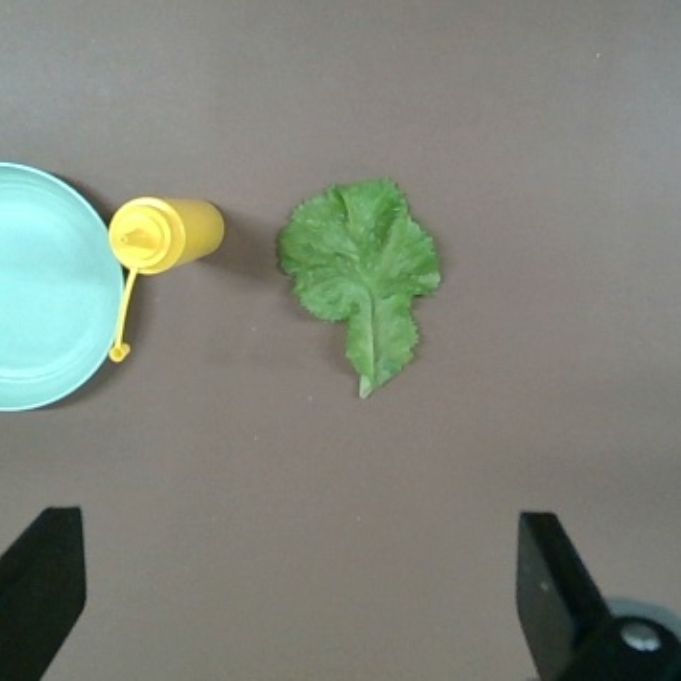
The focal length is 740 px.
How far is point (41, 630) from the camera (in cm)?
12.9
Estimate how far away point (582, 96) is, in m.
0.57
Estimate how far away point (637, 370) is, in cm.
59.3
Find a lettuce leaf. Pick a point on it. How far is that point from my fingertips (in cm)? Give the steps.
Where the fingertips would meet: at (308, 528), depth ≈ 16.4 cm
Lettuce leaf: at (364, 266), depth ≈ 58.2 cm
Forward = object depth - fingertip depth = 58.2 - 16.4 = 41.8 cm
Right of the fingertips ≈ 1.7 cm
Down from the fingertips ≈ -5.4 cm
Straight-line distance = √(forward² + right² + down²) = √(41.8² + 1.7² + (-5.4)²) = 42.2 cm
